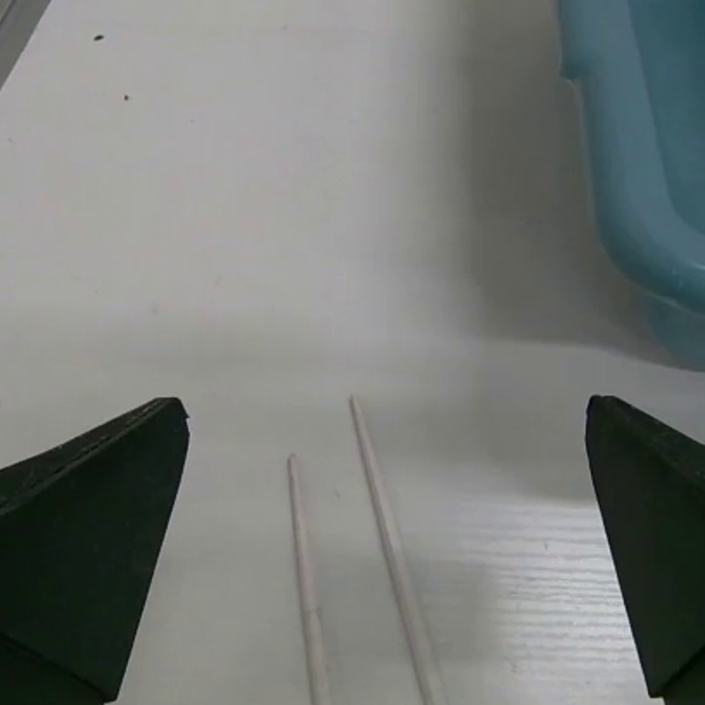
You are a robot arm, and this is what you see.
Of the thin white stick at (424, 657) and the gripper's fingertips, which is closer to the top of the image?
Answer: The gripper's fingertips are nearer the top of the image than the thin white stick at (424, 657).
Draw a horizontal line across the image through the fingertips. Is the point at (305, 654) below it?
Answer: Yes.
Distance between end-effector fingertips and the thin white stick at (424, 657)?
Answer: It measures 8.7 cm.
